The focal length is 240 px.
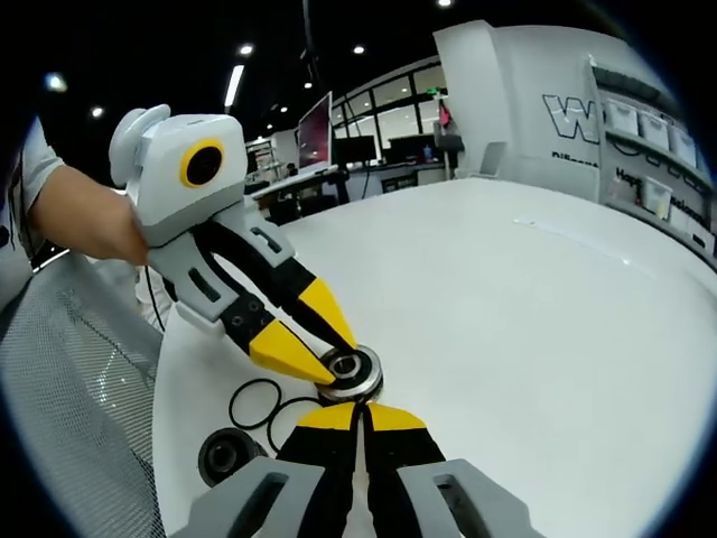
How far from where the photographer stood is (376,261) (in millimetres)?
299

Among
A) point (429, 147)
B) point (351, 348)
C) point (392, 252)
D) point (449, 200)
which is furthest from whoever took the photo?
point (429, 147)

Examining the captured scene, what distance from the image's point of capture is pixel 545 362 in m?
0.122

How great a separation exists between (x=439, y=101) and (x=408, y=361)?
2616mm

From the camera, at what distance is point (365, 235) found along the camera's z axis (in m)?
0.394

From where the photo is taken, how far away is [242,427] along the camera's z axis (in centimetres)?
11.9

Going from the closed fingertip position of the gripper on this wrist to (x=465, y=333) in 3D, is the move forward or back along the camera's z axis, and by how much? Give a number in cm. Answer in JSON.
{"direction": "forward", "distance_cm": 4.0}

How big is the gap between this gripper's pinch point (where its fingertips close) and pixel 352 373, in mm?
15

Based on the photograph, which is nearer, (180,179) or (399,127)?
(180,179)

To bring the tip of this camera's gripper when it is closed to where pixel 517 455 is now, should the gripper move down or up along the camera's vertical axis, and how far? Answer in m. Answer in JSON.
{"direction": "down", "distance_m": 0.025}

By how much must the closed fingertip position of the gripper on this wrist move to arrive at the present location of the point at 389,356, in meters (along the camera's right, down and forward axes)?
(0.016, -0.012, 0.035)

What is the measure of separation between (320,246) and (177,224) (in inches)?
11.84

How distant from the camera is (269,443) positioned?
0.359ft

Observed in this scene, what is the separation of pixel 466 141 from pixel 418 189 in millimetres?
1802

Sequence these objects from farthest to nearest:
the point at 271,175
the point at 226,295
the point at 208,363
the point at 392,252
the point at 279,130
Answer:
the point at 279,130 → the point at 271,175 → the point at 392,252 → the point at 208,363 → the point at 226,295

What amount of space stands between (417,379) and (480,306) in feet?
0.309

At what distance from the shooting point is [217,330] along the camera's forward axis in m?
0.106

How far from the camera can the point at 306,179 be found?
0.595 metres

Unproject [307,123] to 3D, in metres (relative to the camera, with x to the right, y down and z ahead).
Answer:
(-0.189, -0.579, 0.689)

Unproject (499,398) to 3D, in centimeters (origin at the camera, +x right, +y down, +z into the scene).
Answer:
(8.2, 6.7, 11.2)

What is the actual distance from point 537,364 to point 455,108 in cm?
258.5

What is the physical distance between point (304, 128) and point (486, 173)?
1.786m

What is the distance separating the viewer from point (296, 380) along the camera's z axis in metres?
0.153

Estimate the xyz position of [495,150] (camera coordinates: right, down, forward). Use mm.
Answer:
(1213, -1215, 1621)

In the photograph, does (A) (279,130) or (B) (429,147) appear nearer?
(B) (429,147)

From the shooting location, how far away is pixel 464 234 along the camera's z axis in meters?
0.339

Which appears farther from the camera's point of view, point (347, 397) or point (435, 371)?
point (435, 371)
